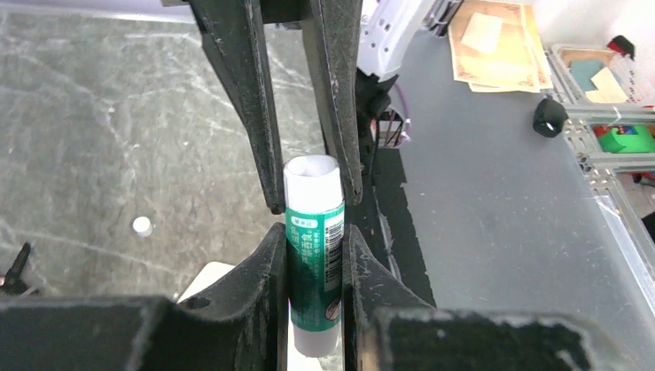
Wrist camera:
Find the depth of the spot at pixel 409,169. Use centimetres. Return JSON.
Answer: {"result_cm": 63.8}
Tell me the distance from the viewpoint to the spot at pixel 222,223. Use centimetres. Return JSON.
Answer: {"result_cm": 53.2}
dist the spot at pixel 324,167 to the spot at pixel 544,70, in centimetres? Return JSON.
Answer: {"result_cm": 87.4}
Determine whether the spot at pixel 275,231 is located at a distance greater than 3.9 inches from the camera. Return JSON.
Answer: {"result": true}
